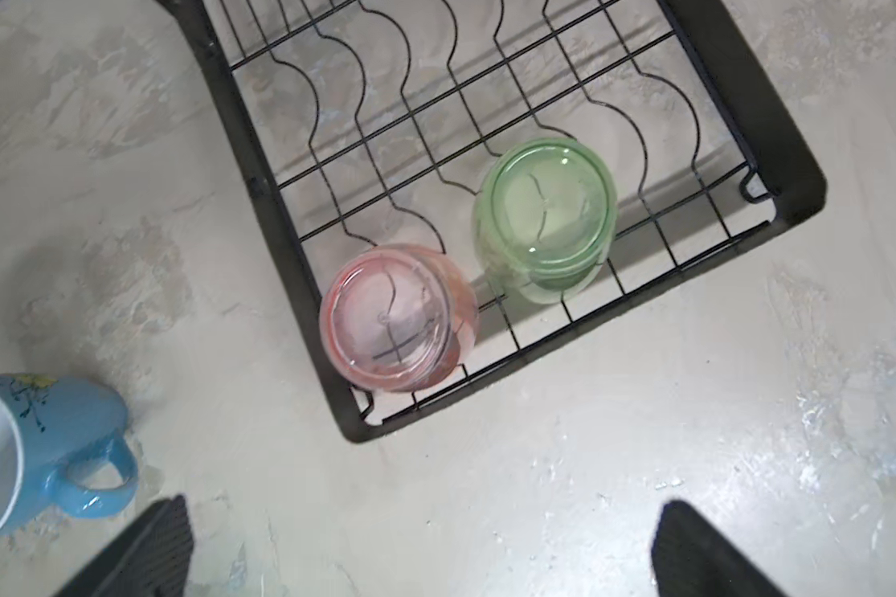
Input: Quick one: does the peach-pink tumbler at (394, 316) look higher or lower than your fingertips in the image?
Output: higher
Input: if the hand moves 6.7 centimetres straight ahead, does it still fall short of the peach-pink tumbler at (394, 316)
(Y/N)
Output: Y
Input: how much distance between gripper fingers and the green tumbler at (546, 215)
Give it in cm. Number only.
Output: 17.6
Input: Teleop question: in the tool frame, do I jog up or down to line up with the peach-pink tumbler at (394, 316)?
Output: down
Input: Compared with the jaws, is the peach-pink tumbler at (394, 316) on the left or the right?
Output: left
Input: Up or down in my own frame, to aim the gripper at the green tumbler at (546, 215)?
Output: down
